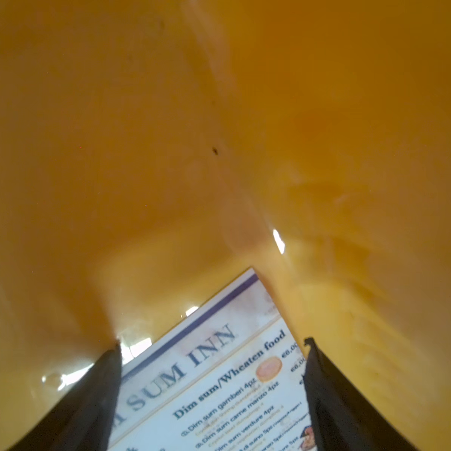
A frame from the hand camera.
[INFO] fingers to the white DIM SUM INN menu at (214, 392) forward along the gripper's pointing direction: 0.3 in
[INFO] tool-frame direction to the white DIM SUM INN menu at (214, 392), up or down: down
